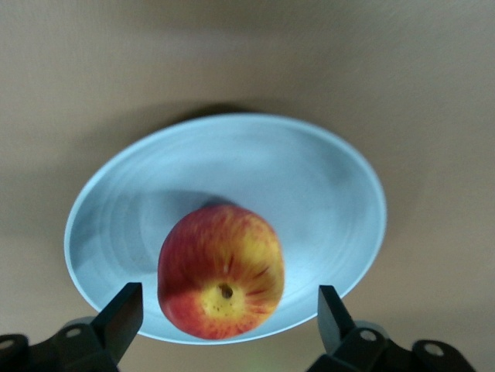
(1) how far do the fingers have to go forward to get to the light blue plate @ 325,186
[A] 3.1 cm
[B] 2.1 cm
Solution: [A] 3.1 cm
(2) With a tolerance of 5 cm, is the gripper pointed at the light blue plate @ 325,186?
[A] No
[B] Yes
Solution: [A] No
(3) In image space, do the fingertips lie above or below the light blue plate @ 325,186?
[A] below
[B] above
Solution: [A] below
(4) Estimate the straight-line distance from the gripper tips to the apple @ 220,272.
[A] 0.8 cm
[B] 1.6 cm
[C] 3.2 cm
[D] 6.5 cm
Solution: [C] 3.2 cm
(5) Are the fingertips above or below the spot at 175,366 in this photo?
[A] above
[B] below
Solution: [A] above
